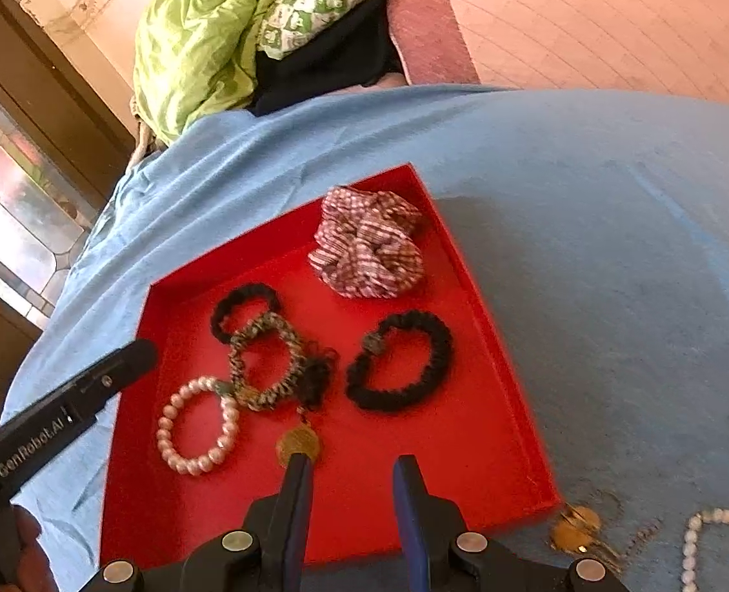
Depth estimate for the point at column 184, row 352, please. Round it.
11 inches.

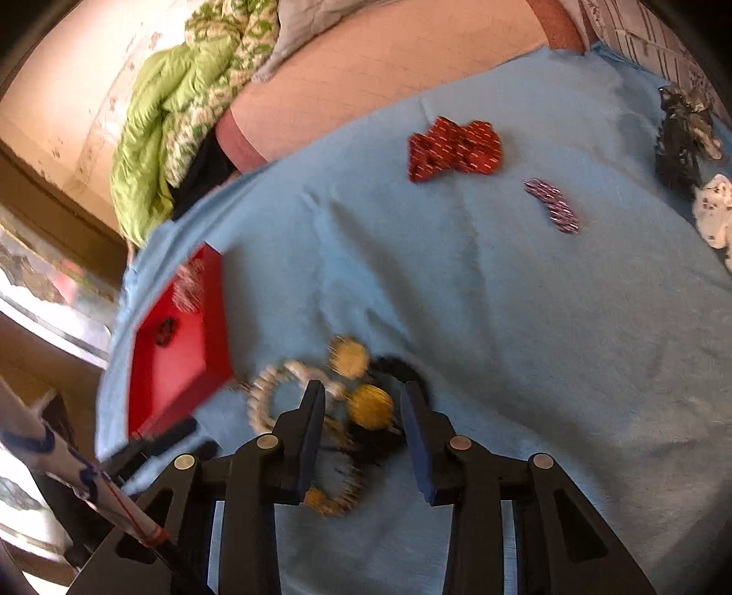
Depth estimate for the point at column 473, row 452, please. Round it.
3 inches.

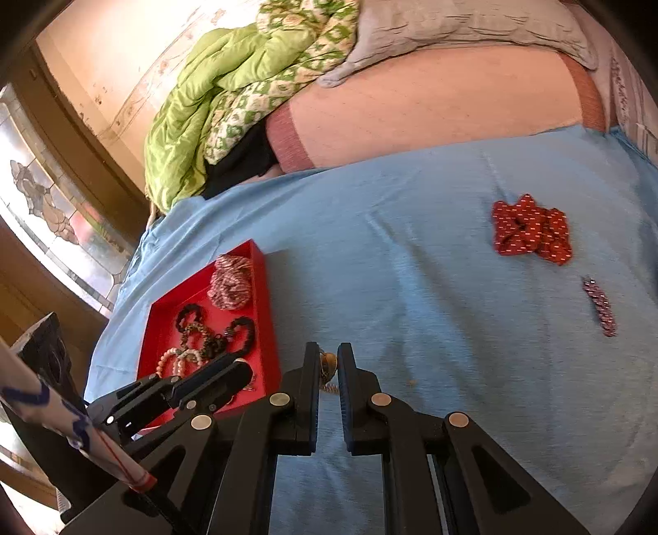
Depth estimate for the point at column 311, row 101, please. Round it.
16 inches.

